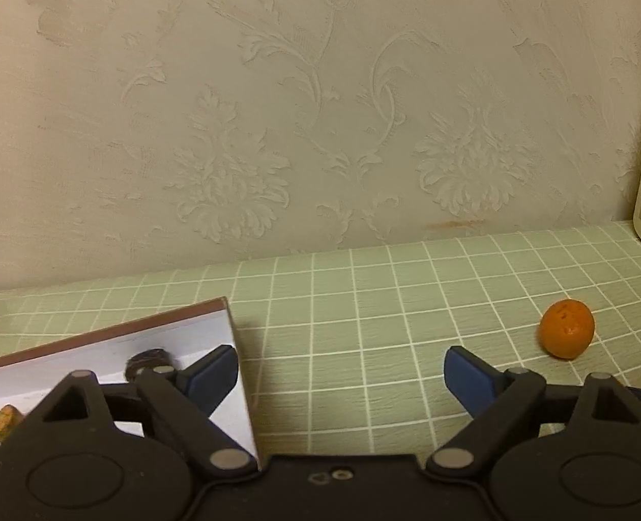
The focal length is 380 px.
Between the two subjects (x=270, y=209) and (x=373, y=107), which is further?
(x=270, y=209)

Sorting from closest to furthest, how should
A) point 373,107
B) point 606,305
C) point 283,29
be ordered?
point 606,305 → point 283,29 → point 373,107

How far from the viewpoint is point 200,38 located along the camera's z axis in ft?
1.001

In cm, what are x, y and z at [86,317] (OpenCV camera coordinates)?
(-24.9, 5.9, 34.4)

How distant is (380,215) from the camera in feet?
1.322

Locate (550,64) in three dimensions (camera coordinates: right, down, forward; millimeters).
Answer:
(238, -207, 304)

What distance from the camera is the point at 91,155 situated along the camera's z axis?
0.361m

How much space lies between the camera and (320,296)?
1.097 ft

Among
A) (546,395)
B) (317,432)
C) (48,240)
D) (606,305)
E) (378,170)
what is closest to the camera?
(546,395)

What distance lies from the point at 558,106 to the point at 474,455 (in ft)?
1.340

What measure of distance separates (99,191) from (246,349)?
267mm

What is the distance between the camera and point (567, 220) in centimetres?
39.6

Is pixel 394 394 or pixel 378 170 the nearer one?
pixel 394 394

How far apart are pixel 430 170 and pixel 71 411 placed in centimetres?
37.2

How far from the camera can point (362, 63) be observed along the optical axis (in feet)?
1.051

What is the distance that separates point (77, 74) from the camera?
312 mm

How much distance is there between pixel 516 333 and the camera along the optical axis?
261mm

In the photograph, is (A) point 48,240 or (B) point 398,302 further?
(A) point 48,240

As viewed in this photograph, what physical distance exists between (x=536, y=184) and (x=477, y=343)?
22.9cm

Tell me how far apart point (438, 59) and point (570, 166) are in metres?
0.202

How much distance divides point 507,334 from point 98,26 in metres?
0.483

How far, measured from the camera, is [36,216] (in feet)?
1.299

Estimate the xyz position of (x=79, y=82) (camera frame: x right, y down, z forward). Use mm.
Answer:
(-266, -191, 317)
